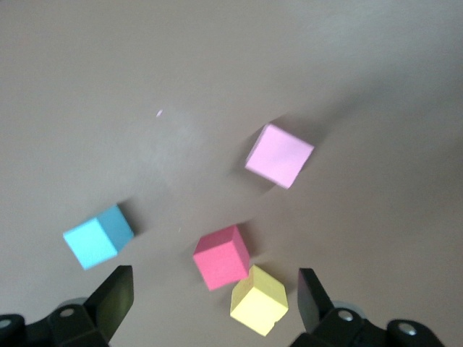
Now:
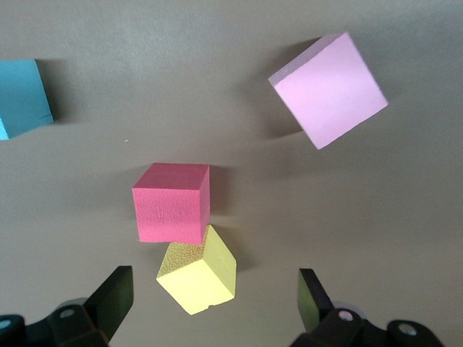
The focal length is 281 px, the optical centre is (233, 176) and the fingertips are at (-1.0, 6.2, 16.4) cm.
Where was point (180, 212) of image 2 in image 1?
[226, 259]
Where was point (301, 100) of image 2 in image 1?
[264, 165]
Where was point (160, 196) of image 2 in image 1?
[211, 254]
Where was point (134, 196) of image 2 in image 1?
[196, 260]
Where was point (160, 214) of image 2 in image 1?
[215, 265]
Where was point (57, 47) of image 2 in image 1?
[126, 192]
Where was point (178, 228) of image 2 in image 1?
[228, 271]
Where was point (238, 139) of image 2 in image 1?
[245, 201]
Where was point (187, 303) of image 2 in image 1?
[257, 326]
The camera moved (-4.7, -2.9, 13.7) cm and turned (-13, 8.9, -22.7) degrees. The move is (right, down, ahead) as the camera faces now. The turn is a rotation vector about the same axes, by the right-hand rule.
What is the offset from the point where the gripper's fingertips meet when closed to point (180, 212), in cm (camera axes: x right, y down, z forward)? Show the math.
In image 1: (226, 259)
Lens distortion: small
With the camera's turn undone = (226, 259) rotated by (13, -8.9, 22.7) degrees = (165, 178)
Disparity in y = 178 − 212 = -34 px
Pixels from centre = 178 − 176 = 2 px
Depth = (focal length × move down − pixels from centre × move ahead) ÷ disparity = (281 × (-2.9) − 2 × 13.7) ÷ (-34) = (-814.9 − 27.4) ÷ (-34) = -842.3 ÷ (-34) = 24.8 cm
Right of the camera = (x − centre x) × depth ÷ focal length = (180 − 233) × 24.8 ÷ 281 = -4.7 cm
Down from the camera = (y − centre y) × depth ÷ focal length = (212 − 176) × 24.8 ÷ 281 = 3.2 cm
Offset = (right, down, depth) − fingertips = (-4.7, 3.2, 24.8) − (-1.0, 6.2, 16.4) = (-3.7, -3.0, 8.4) cm
If I closed now, would that point be between the fingertips? no
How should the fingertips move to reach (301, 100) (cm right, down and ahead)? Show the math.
In image 1: (264, 165)
Lens distortion: small
With the camera's turn undone = (264, 165) rotated by (13, -8.9, 22.7) degrees = (236, 106)
Disparity in x = 236 − 301 = -65 px
Pixels from centre = 236 − 233 = 3 px
Depth = (focal length × move right − pixels from centre × move ahead) ÷ disparity = (281 × (-4.7) − 3 × 13.7) ÷ (-65) = (-1320.7 − 41.1) ÷ (-65) = -1361.8 ÷ (-65) = 21.0 cm
Right of the camera = (x − centre x) × depth ÷ focal length = (301 − 233) × 21.0 ÷ 281 = 5.1 cm
Down from the camera = (y − centre y) × depth ÷ focal length = (100 − 176) × 21.0 ÷ 281 = -5.7 cm
Offset = (right, down, depth) − fingertips = (5.1, -5.7, 21.0) − (-1.0, 6.2, 16.4) = (6.1, -11.9, 4.6) cm
If I closed now, would that point be between the fingertips? no
